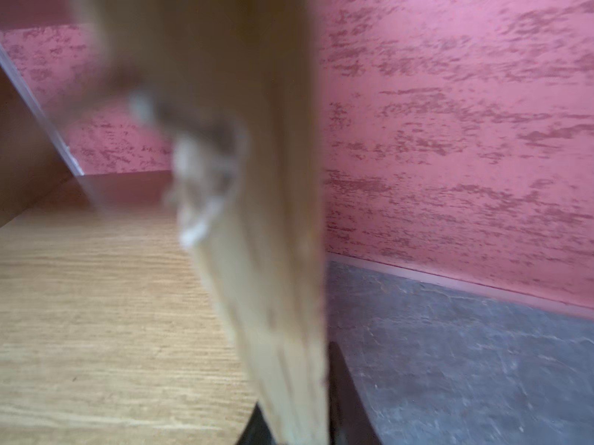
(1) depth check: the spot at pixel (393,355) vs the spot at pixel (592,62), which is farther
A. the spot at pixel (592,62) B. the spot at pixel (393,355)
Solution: B
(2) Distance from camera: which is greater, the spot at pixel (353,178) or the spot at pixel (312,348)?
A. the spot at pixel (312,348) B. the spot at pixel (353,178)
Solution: B
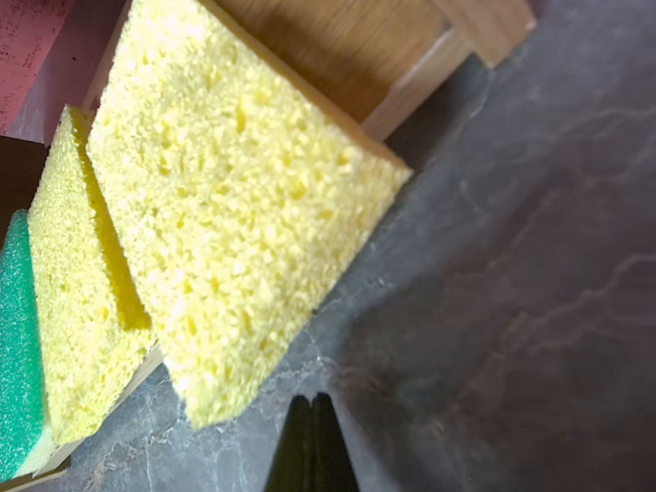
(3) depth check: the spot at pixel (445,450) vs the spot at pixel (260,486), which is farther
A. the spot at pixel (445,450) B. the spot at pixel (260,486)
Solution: B
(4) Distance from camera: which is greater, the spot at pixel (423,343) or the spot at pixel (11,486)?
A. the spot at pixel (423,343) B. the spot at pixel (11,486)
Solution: B
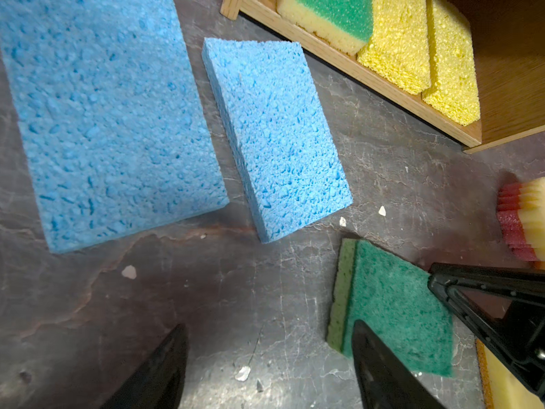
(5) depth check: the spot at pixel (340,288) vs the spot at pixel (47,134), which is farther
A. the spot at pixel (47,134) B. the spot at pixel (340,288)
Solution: B
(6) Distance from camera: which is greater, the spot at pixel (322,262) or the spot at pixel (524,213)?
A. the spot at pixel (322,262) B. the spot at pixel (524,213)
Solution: B
